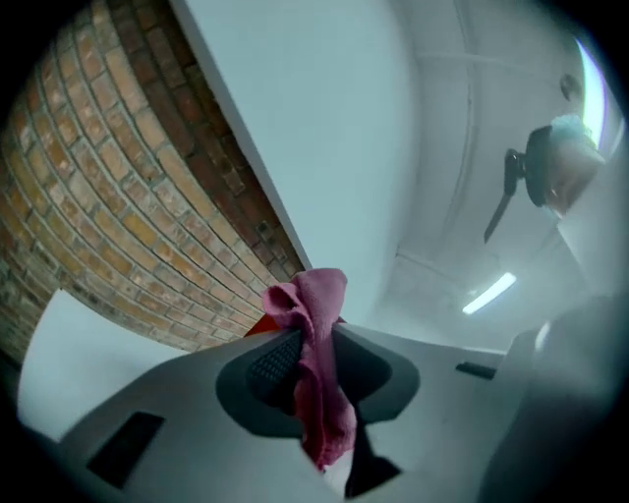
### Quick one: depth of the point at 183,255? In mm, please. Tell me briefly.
365mm.

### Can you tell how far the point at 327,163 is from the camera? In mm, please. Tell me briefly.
Roughly 449mm from the viewpoint.

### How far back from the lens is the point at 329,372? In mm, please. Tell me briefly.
Roughly 78mm from the viewpoint.

